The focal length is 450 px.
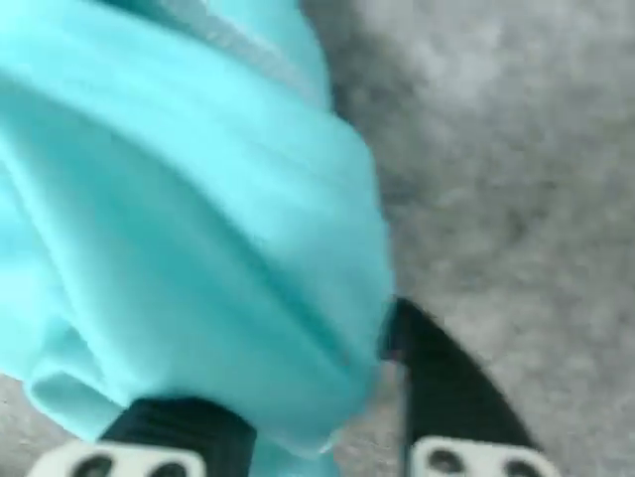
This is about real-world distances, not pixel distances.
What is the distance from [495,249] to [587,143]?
3.4cm

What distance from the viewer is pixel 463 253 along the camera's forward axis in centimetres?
12.2

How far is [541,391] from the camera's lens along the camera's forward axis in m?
0.149

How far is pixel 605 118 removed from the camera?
0.098 meters

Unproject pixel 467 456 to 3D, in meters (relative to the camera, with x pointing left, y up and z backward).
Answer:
(-0.023, -0.036, -0.075)

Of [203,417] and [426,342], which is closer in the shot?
[203,417]

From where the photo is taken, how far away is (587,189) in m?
0.107

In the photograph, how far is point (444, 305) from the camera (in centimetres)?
13.3

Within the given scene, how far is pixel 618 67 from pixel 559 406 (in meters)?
0.112

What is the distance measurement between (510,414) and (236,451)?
53 mm

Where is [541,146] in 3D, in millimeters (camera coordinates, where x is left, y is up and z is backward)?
(-49, 21, -103)

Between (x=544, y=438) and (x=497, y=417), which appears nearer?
(x=497, y=417)

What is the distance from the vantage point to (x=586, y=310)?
12.8 cm

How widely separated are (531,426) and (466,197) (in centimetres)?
9.9

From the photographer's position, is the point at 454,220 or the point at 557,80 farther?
the point at 454,220

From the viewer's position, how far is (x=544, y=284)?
0.125 meters

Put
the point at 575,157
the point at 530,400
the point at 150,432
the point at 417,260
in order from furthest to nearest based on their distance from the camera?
the point at 530,400, the point at 417,260, the point at 575,157, the point at 150,432

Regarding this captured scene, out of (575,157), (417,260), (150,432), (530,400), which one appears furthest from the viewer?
(530,400)

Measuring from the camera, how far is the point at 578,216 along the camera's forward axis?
11.2cm

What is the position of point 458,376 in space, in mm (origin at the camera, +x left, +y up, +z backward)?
(-28, -29, -96)

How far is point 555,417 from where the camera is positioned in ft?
0.513

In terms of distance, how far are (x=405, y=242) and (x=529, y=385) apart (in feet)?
0.231
